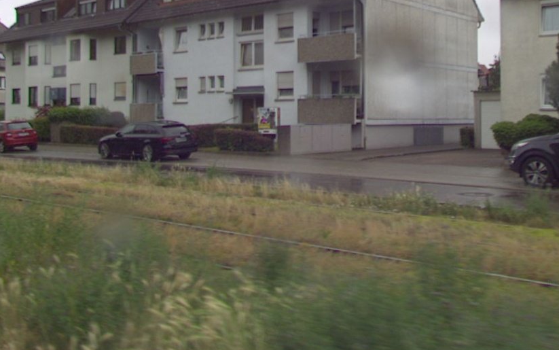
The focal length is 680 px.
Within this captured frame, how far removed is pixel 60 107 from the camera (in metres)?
45.1

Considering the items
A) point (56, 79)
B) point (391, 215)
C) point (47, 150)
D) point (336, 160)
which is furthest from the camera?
point (56, 79)

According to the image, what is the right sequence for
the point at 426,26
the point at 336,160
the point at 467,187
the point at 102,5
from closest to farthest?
the point at 467,187 < the point at 336,160 < the point at 426,26 < the point at 102,5

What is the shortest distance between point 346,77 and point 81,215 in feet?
71.7

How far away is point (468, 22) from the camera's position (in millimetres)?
36250

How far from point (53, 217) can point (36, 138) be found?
23.2 metres

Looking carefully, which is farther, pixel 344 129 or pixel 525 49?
pixel 344 129

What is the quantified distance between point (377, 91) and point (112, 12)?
20566 millimetres

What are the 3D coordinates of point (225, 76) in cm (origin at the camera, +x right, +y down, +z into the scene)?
(-281, -498, 3494)

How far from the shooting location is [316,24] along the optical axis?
31911 mm

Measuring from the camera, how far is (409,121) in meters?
31.9

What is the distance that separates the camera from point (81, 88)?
139 ft

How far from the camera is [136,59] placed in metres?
39.7

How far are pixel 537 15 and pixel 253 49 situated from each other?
14.7m

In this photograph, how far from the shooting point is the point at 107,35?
137 ft

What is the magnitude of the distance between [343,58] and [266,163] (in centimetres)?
609

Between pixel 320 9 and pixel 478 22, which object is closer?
pixel 320 9

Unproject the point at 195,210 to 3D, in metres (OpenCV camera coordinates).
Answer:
(-1.34, 0.54, 11.02)

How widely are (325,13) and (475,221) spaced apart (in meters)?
22.9

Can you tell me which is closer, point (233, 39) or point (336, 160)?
point (336, 160)

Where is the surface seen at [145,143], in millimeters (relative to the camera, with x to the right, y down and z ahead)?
(-4751, -1118, 24208)

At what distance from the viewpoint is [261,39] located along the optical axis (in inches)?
1316

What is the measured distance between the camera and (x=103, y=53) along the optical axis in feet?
138
